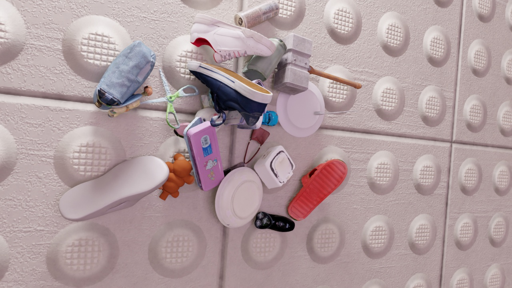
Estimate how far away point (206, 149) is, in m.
0.940
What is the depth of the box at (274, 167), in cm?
110.3
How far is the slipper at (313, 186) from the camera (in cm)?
120.0
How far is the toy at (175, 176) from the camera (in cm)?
99.9
